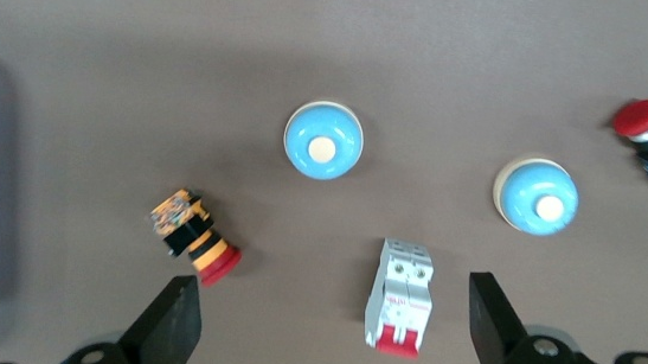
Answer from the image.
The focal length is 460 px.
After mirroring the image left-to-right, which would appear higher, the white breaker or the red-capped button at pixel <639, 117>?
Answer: the red-capped button
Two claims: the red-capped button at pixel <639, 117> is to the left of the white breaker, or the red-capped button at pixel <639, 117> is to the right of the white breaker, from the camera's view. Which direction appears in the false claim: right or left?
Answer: left
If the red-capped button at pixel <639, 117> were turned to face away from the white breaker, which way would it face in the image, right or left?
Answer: right
